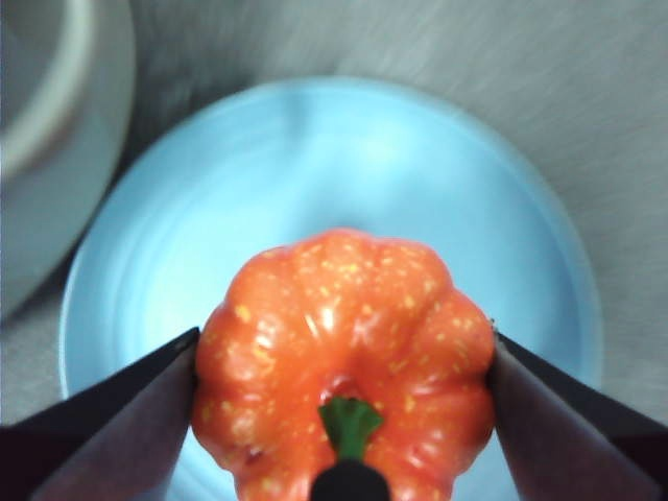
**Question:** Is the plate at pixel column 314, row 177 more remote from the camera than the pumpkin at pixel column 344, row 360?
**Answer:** Yes.

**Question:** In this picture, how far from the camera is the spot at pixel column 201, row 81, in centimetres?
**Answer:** 21.5 centimetres or so.

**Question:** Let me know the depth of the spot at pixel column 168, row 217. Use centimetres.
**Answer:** 19.8 centimetres.

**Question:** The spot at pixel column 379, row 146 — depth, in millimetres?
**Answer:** Looks like 208 millimetres.

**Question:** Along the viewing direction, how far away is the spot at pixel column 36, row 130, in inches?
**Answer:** I'd estimate 3.4 inches.

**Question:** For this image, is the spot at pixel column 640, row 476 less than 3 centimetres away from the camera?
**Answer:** No.

